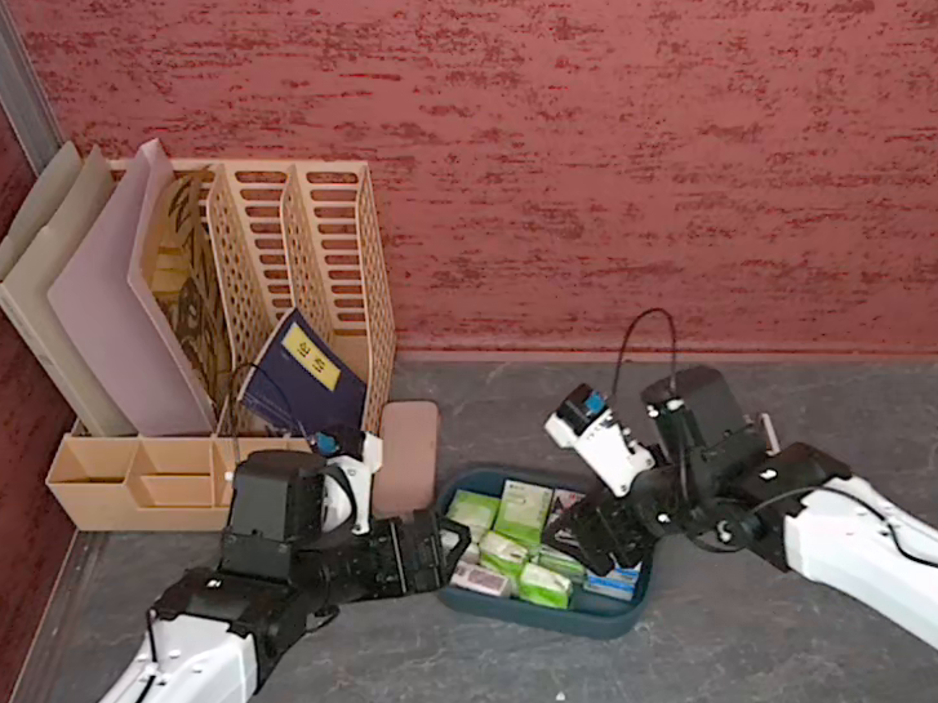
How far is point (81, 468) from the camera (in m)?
1.060
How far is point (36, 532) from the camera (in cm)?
102.8
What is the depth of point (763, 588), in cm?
101.4
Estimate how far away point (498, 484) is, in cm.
102.9
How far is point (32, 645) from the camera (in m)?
1.022
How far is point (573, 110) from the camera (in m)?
0.996
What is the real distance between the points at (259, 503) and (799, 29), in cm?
69.4
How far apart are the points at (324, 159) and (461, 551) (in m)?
0.509
